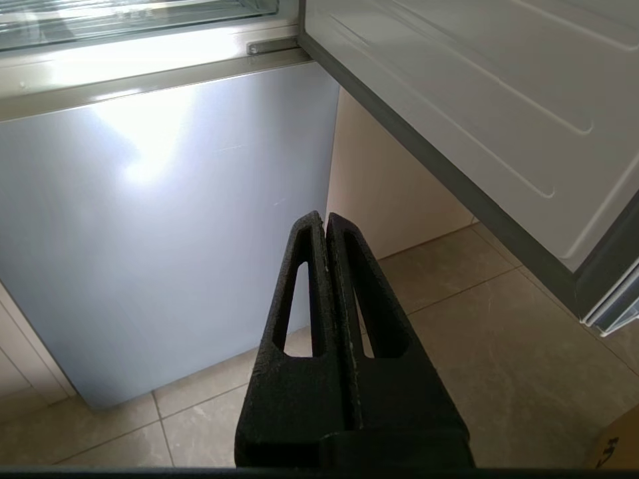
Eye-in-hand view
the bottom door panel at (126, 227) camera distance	693 millimetres
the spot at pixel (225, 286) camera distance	900 millimetres
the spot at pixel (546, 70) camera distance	357 millimetres
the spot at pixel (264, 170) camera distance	760 millimetres
